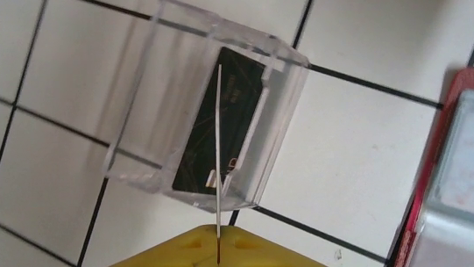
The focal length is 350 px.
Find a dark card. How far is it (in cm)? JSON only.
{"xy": [241, 74], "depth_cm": 19.0}
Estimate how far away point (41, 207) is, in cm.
27.7
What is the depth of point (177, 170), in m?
0.196
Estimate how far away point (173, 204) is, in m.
0.248
